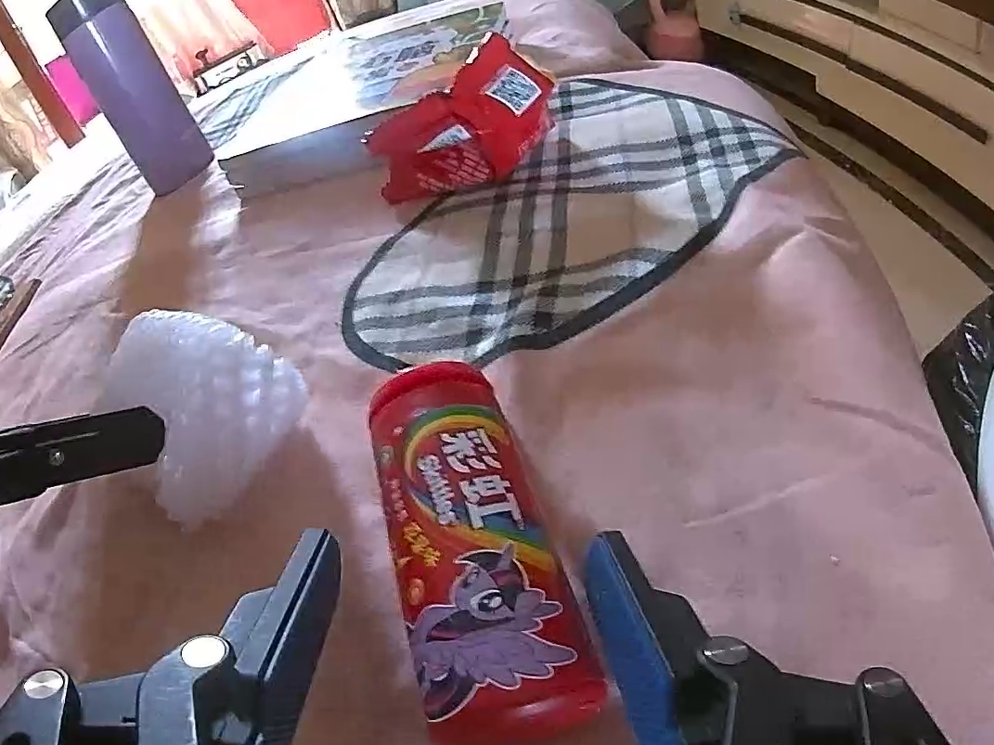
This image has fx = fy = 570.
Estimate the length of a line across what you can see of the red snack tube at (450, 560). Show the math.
Actual size ≈ 3.0 cm
Edge pixels: (395, 574), (546, 536)
Size in the image = sqrt((546 - 395)^2 + (574 - 536)^2) = 156 px
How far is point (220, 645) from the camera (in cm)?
7.3
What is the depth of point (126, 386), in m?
0.152
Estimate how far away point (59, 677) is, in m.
0.062
